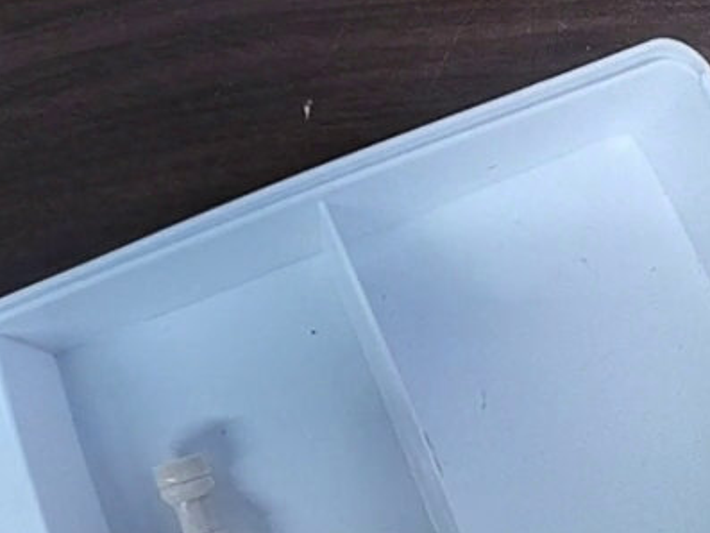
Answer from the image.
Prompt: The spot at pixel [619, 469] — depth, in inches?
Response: 6 inches, roughly.

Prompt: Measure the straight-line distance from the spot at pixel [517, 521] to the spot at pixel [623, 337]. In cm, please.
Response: I get 6 centimeters.

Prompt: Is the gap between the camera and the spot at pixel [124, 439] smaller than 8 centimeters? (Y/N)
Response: N

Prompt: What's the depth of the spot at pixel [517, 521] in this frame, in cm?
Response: About 14 centimeters from the camera.

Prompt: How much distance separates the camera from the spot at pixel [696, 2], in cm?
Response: It's 19 centimeters away.

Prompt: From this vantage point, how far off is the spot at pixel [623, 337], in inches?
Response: Somewhere near 6 inches.

